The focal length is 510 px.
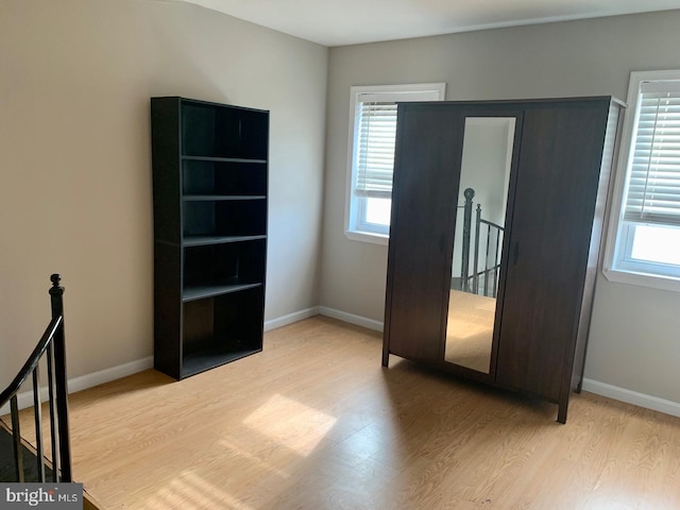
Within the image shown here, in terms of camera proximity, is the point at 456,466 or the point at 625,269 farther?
the point at 625,269

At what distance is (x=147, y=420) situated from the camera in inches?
112

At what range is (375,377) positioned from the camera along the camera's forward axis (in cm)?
355

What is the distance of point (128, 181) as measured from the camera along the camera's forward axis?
321cm

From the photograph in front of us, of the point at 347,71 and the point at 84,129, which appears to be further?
the point at 347,71

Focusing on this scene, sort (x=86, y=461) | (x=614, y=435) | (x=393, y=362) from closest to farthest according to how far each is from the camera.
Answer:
(x=86, y=461), (x=614, y=435), (x=393, y=362)

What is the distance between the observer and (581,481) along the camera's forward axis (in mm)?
2479

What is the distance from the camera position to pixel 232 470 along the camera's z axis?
7.99 feet

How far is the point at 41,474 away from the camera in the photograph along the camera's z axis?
1.74m

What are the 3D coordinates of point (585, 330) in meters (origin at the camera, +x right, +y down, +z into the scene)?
(1.61, 0.50, 3.35)

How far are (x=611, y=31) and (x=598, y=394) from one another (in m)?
2.34

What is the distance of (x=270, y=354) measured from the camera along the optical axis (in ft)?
12.7

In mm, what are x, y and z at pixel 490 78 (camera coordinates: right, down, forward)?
(1078, -1269, 3670)

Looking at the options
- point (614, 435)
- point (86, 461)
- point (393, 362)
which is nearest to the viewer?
point (86, 461)

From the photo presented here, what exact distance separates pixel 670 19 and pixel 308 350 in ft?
10.5

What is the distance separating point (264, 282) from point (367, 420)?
1.39m

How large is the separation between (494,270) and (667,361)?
47.5 inches

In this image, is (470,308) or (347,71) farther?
(347,71)

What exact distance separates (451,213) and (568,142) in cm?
80

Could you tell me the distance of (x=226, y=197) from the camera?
3.45 m

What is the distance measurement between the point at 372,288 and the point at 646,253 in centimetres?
212

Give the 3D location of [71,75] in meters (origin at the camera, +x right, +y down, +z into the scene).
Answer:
(-1.50, -1.00, 2.85)

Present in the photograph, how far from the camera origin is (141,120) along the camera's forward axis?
127 inches
